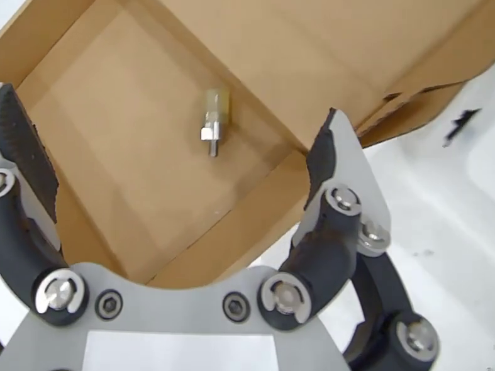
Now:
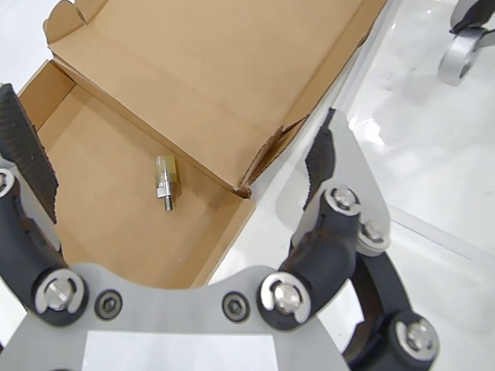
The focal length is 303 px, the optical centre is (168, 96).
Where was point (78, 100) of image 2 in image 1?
[116, 1]
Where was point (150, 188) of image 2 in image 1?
[194, 126]
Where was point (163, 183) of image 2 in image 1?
[212, 123]
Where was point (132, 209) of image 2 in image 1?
[168, 145]
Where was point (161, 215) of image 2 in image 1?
[204, 160]
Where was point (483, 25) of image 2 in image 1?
out of view
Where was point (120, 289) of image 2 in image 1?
on the gripper
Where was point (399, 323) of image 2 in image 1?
on the gripper
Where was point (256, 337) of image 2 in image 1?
on the gripper
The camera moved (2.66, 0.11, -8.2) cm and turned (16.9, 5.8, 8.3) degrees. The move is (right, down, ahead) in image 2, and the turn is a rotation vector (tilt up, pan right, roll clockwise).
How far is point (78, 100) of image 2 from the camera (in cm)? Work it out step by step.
In image 1: (116, 1)
Lens distortion: small
Corrected for the turn = (116, 1) rotated by (-16.9, -5.8, -8.3) degrees = (80, 102)
Shift in x = 80 - 78 = 2 px, too small to triangulate
Estimated depth ≈ 45.0 cm
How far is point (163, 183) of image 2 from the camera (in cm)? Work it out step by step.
In image 1: (212, 123)
Lens distortion: small
Corrected for the turn = (212, 123) rotated by (-16.9, -5.8, -8.3) degrees = (193, 212)
Shift in x = 193 - 163 = 30 px
Pixels from centre = 193 - 168 = 25 px
Depth = (focal length * move right - pixels from centre * move ahead) / shift = (303 * 2.66 - 25 * (-8.2)) / 30 = (805.98 - (-205)) / 30 = 1010.98 / 30 = 33.7 cm
